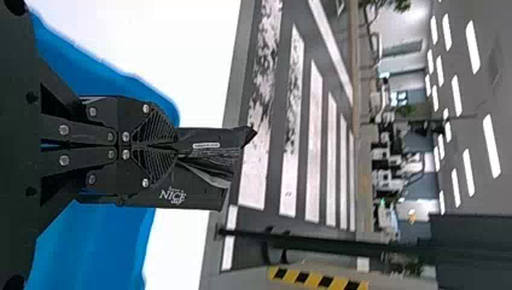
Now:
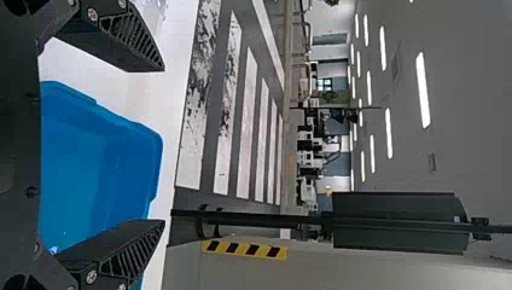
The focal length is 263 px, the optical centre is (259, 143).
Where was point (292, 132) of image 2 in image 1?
[365, 150]
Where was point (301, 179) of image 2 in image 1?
[378, 203]
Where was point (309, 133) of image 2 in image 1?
[385, 151]
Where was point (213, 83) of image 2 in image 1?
[275, 98]
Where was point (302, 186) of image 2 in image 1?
[380, 211]
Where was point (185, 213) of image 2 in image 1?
[249, 234]
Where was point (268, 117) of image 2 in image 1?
[337, 134]
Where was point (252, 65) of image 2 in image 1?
[317, 79]
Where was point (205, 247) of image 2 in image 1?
[272, 274]
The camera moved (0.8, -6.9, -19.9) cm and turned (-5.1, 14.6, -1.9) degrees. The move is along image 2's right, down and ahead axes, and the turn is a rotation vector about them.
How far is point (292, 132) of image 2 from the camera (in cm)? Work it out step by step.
In image 1: (365, 150)
Lens distortion: small
With the camera's turn undone = (365, 150) rotated by (5.1, -14.6, 1.9) degrees = (293, 129)
Parallax in y = 129 - 132 = -3 px, too small to triangulate
Estimated depth ~ 710.2 cm
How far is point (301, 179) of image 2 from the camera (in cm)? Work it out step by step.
In image 1: (378, 203)
Lens distortion: small
With the camera's turn undone = (378, 203) rotated by (5.1, -14.6, 1.9) degrees = (302, 178)
Parallax in x = 302 - 301 = 1 px, too small to triangulate
Estimated depth ~ 799.0 cm
